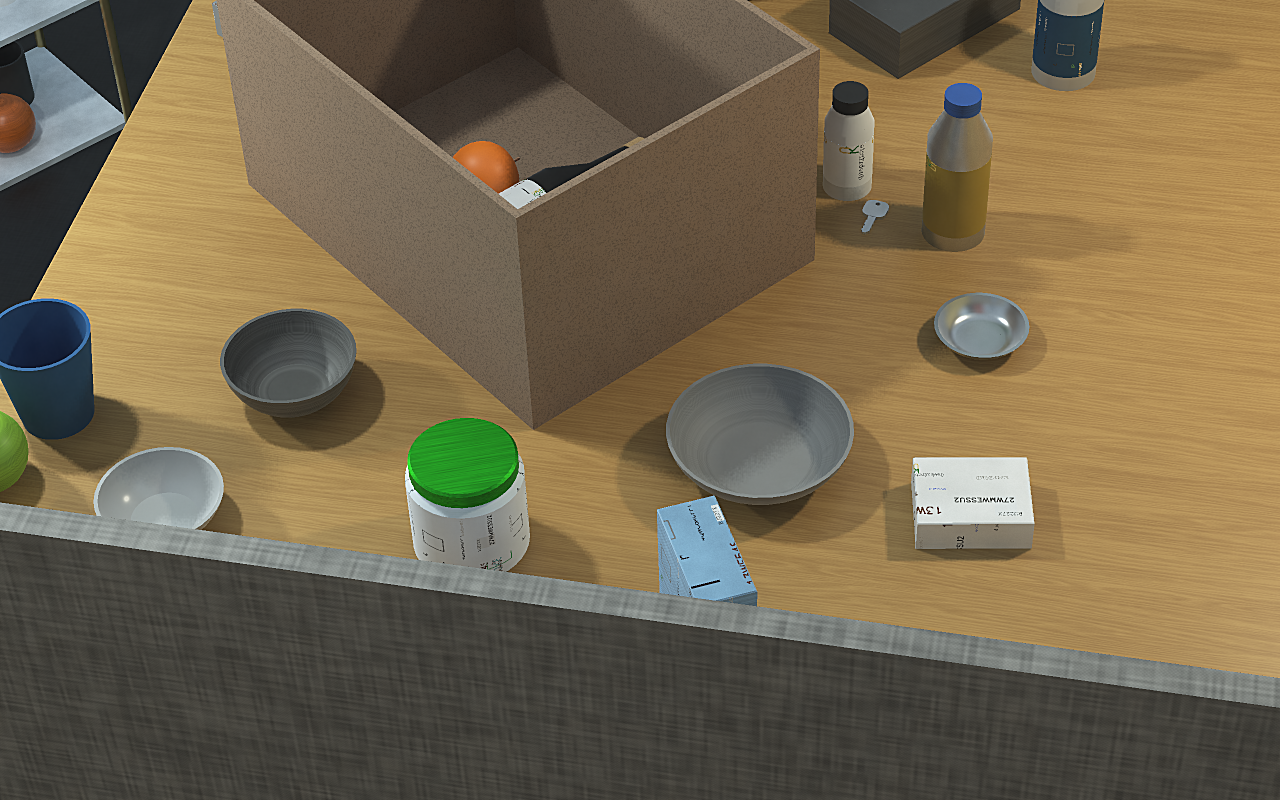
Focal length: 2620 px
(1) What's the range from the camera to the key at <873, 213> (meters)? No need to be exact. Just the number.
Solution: 2.2
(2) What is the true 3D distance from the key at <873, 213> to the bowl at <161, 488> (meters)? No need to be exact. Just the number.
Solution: 0.6
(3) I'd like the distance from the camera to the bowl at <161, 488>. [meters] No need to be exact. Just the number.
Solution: 2.0
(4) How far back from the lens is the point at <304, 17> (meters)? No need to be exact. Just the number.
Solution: 2.2
